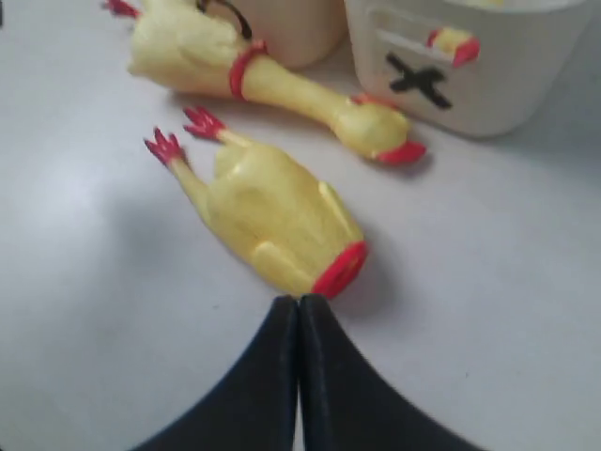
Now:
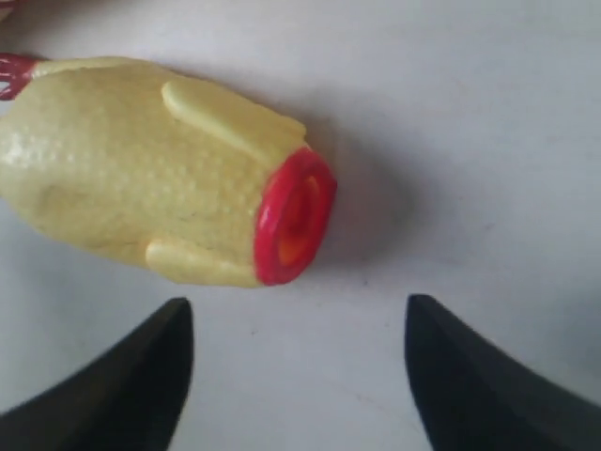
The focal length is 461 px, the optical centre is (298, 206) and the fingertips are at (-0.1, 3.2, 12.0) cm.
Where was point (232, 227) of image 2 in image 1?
[323, 254]
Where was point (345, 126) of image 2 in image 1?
[377, 248]
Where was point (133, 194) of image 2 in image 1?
[290, 214]
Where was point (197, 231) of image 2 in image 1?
[306, 247]
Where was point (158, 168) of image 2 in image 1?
[309, 212]
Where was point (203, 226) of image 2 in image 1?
[311, 246]
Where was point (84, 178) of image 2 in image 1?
[276, 196]
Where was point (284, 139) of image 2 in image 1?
[358, 233]
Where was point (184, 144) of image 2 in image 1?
[323, 209]
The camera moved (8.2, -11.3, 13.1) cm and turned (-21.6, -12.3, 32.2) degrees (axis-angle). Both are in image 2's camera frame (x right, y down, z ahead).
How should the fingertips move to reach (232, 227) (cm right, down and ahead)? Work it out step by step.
Match in image 1: (323, 254)
Lens distortion: small
With the camera's turn undone = (323, 254) rotated by (21.6, 12.3, -32.2) degrees = (397, 32)
Parallax in y = 32 - 227 = -195 px
Pixels from centre = 32 - 206 = -174 px
Depth = (focal length × move down - pixels from centre × move ahead) / parallax = (461 × (-11.3) - (-174) × 13.1) / (-195) = (-5209.3 - (-2279.4)) / (-195) = -2929.9 / (-195) = 15.0 cm
Right of the camera = (x - centre x) × depth / focal length = (232 - 298) × 15.0 / 461 = -2.1 cm
Down from the camera = (y - centre y) × depth / focal length = (227 - 206) × 15.0 / 461 = 0.7 cm
From the fingertips = (right, down, depth) - fingertips = (-2.1, 0.7, 15.0) - (-0.1, 3.2, 12.0) = (-2.0, -2.5, 3.0) cm
Would closing now pinch that exact spot? no
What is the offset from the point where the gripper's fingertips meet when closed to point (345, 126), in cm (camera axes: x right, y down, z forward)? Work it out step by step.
Match in image 1: (377, 248)
Lens distortion: small
With the camera's turn undone = (377, 248) rotated by (21.6, 12.3, -32.2) degrees = (448, -10)
Parallax in y = -10 - 126 = -136 px
Pixels from centre = -10 - 206 = -216 px
Depth = (focal length × move down - pixels from centre × move ahead) / parallax = (461 × (-11.3) - (-216) × 13.1) / (-136) = (-5209.3 - (-2829.6)) / (-136) = -2379.7 / (-136) = 17.5 cm
Right of the camera = (x - centre x) × depth / focal length = (345 - 298) × 17.5 / 461 = 1.8 cm
Down from the camera = (y - centre y) × depth / focal length = (126 - 206) × 17.5 / 461 = -3.0 cm
From the fingertips = (right, down, depth) - fingertips = (1.8, -3.0, 17.5) - (-0.1, 3.2, 12.0) = (1.9, -6.2, 5.5) cm
Would closing now pinch that exact spot? no
